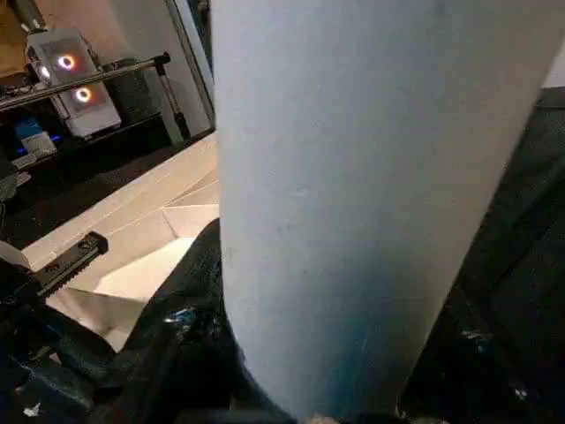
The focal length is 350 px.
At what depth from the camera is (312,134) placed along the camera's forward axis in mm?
45

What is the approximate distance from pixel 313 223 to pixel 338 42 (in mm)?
24

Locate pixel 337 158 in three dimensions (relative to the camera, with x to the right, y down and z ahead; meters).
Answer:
(0.007, -0.008, 0.046)

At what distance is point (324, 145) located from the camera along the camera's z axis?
0.04 metres

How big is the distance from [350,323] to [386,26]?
44 millimetres

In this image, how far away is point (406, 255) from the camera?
0.174 ft

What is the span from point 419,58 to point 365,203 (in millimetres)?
19

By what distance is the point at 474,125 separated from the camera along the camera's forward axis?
4.4 centimetres

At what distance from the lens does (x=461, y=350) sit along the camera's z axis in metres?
0.07

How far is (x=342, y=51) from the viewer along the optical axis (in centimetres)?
4.0

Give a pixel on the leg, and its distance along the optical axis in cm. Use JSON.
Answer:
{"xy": [353, 195], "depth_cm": 4.8}

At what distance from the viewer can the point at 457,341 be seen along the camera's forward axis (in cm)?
6.7

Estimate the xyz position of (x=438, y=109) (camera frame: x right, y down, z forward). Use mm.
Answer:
(19, -13, 42)

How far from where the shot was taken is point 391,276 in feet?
0.18
